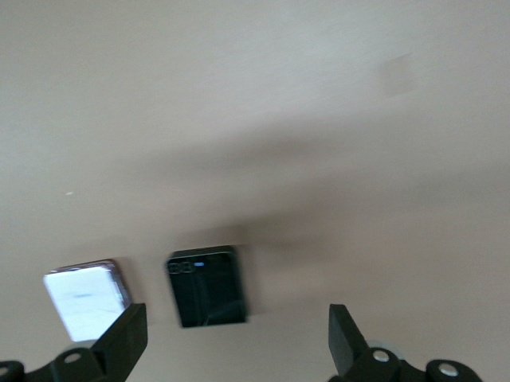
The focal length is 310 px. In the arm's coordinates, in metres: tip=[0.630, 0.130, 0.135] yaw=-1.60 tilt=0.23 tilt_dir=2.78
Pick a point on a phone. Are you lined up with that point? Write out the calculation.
Phone: pixel (89, 294)
Where the gripper would land: (257, 215)
Gap right in the image ≈ -0.176 m
Gap up in the image ≈ -0.084 m
Image right, in the arm's axes = (cos(yaw), sin(yaw)) = (cos(-1.60), sin(-1.60)) = (-0.029, -1.000)
Image up, in the arm's axes = (-sin(yaw), cos(yaw)) = (1.000, -0.029)
Move = gap right · image right + gap up · image up = -0.176 · (-0.029, -1.000) + (-0.084) · (1.000, -0.029) = (-0.079, 0.178) m
Goal = tip + move = (0.630, 0.130) + (-0.079, 0.178) = (0.551, 0.308) m
Length of the move = √((-0.079)² + 0.178²) = 0.195 m
Lined up (within 0.02 m)? 0.195 ≥ 0.02, so no
